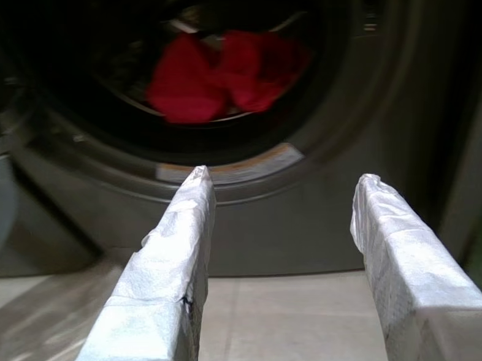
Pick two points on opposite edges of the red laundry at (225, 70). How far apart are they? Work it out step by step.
Actual size ≈ 11.7 cm
Opposite edges: (224, 33), (227, 110)
Apparent size = sqrt((227 - 224)^2 + (110 - 33)^2) = 77 px
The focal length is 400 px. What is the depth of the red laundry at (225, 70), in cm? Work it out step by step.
Distance from the camera = focal length * actual size / apparent size = 400 * 11.7 / 77 = 60.8 cm
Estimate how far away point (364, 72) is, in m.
0.486
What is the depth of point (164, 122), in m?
0.670
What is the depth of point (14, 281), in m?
1.025
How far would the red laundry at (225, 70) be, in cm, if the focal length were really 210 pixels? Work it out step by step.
Distance from the camera = focal length * actual size / apparent size = 210 * 11.7 / 77 = 31.9 cm
